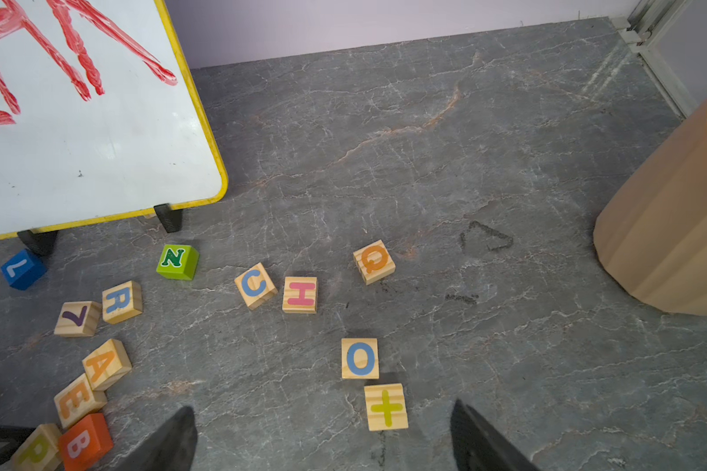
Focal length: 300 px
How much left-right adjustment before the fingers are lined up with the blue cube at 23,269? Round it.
32 centimetres left or so.

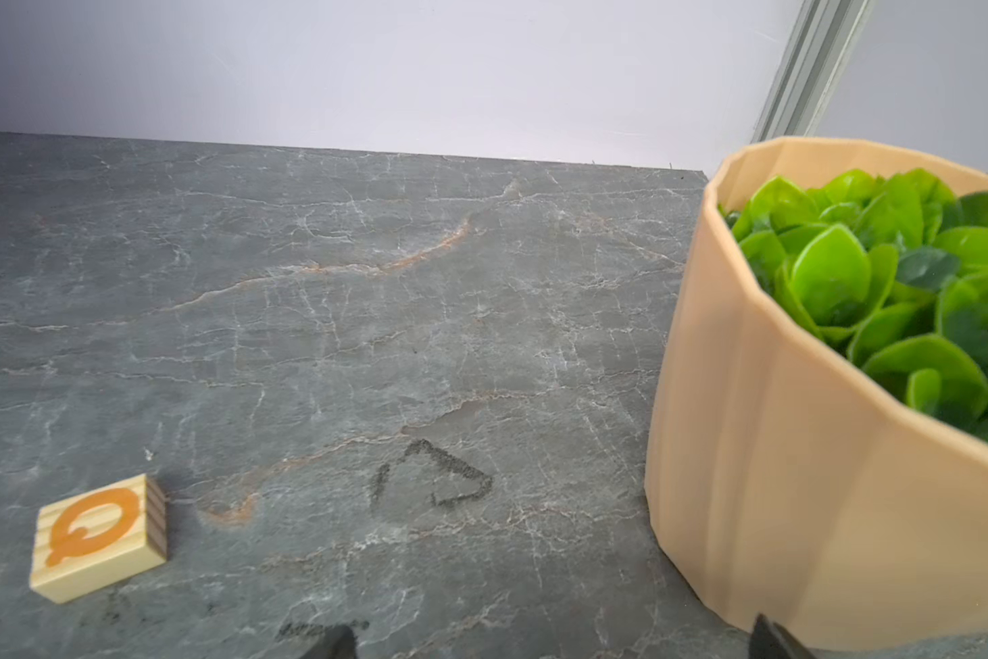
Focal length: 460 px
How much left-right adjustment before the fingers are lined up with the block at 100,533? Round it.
15 centimetres left or so.

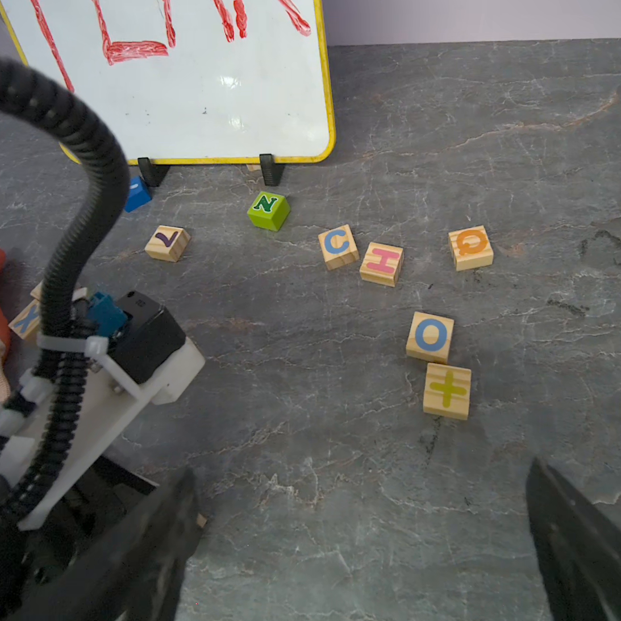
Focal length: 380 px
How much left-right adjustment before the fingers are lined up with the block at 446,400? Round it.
6 centimetres right or so.

